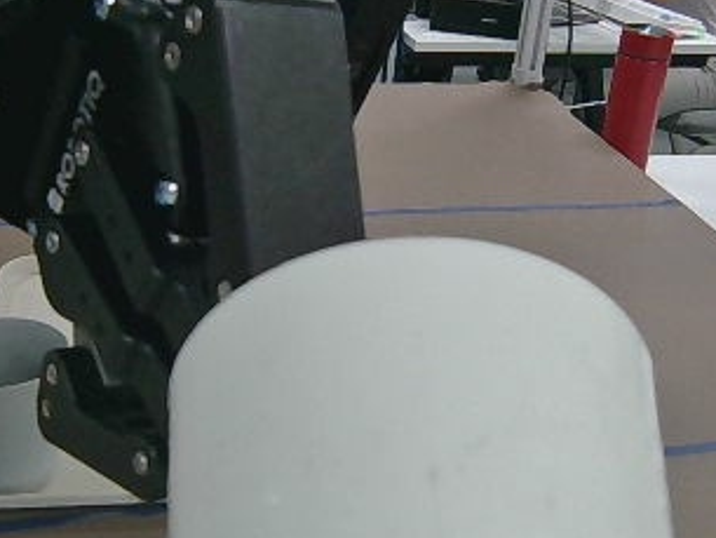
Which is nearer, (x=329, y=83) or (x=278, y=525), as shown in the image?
(x=278, y=525)

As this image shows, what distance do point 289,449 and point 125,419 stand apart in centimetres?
11.9

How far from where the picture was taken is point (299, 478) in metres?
0.133

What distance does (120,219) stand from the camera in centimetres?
23.4

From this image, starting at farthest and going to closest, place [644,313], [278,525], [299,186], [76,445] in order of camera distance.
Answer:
[644,313] > [76,445] > [299,186] > [278,525]

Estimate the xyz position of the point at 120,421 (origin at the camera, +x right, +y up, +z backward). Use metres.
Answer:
(-0.053, -0.034, -0.247)

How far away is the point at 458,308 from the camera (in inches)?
5.57

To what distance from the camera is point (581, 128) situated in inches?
52.24

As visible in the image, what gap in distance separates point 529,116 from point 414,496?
1.256 m

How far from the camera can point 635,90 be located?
129.3 centimetres

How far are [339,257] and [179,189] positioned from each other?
3.18 inches

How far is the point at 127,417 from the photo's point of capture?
246 millimetres

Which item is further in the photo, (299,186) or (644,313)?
(644,313)

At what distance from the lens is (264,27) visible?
0.662 feet

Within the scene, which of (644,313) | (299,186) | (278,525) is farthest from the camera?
(644,313)

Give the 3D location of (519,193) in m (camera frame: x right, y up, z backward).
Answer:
(0.169, 0.078, -1.123)

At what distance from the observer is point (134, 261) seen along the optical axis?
231mm

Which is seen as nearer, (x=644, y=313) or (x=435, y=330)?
(x=435, y=330)

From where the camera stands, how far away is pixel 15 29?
24.5 cm

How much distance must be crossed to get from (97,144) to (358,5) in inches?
3.68

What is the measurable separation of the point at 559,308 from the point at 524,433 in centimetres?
2.2

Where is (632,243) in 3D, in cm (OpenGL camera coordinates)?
(26.3, 2.5, -103.0)
